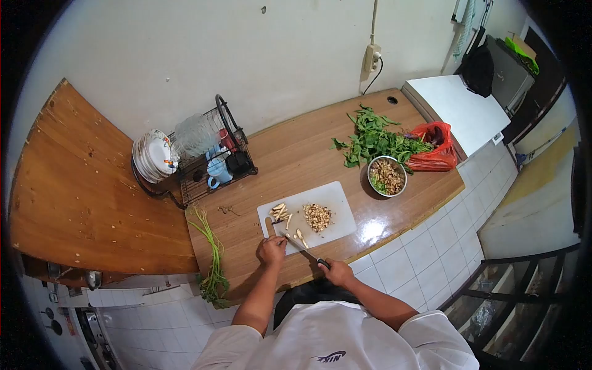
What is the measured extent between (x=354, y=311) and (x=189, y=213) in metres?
0.818

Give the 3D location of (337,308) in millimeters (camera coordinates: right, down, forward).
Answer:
(111, 315, 422)

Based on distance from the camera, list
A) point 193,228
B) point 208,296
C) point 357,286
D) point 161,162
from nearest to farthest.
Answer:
1. point 357,286
2. point 161,162
3. point 208,296
4. point 193,228

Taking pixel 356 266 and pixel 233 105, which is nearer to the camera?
pixel 233 105

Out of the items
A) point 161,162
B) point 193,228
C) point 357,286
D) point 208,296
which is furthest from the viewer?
point 193,228

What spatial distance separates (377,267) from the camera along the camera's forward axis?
129.6 cm

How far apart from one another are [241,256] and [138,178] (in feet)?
1.746

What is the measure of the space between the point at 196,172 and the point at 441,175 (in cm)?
124.8

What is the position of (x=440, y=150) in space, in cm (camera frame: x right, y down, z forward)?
(69.4, -18.8, 69.5)

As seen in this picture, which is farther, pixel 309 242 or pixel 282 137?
pixel 282 137

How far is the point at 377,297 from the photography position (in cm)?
44.2

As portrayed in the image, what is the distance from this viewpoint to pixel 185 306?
50.50 inches

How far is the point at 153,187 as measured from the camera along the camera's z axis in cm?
60.5

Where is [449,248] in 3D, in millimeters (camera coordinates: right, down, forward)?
(1381, 530, 1222)

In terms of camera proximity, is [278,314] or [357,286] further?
[278,314]

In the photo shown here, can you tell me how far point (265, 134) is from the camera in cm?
90.0

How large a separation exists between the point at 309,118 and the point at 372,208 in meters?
0.535

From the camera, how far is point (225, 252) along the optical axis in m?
0.751

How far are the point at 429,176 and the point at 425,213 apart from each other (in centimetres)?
18.3

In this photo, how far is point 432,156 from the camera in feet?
2.297

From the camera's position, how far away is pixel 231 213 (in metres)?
0.798

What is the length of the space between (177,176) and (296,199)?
64.3 cm

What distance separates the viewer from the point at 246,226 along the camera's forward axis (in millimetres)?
774
